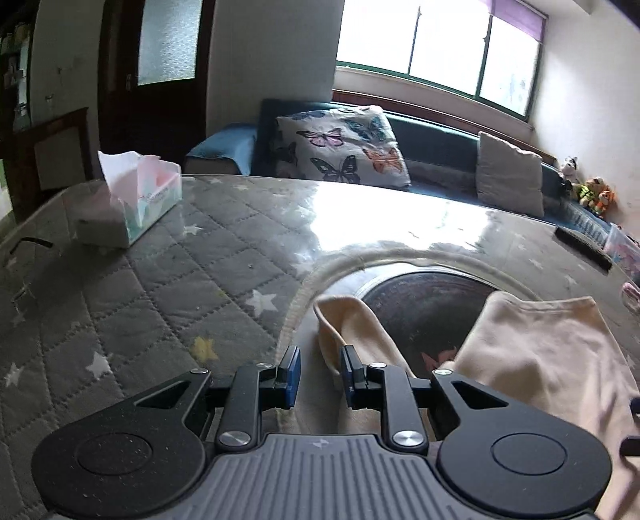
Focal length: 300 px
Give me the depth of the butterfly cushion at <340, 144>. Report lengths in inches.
The camera is 51.0 inches from the butterfly cushion at <340, 144>.
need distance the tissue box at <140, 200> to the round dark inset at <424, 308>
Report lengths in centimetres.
Roughly 28.8 centimetres.
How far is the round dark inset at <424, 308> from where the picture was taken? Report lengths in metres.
Somewhere near 0.245 metres.
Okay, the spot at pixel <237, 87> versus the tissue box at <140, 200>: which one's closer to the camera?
the tissue box at <140, 200>
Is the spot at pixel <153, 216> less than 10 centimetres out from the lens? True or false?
False
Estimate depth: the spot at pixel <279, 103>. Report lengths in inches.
Looks like 56.5 inches.
